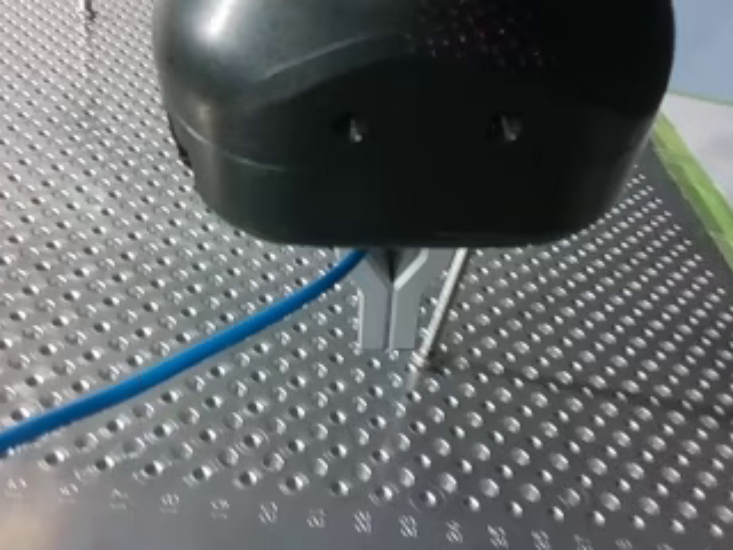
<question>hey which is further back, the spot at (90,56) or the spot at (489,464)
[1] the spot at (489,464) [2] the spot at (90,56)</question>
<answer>[2]</answer>
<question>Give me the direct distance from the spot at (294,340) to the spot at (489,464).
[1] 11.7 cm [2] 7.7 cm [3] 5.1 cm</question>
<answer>[1]</answer>
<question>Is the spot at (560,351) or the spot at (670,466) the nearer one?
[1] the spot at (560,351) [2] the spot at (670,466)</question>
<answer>[2]</answer>
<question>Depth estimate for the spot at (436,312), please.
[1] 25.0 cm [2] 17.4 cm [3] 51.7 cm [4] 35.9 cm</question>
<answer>[4]</answer>
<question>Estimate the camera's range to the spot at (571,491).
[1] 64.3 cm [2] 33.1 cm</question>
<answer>[2]</answer>
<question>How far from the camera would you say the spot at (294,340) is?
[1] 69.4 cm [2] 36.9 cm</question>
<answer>[2]</answer>
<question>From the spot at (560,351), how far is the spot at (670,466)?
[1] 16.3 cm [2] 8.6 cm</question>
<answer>[2]</answer>
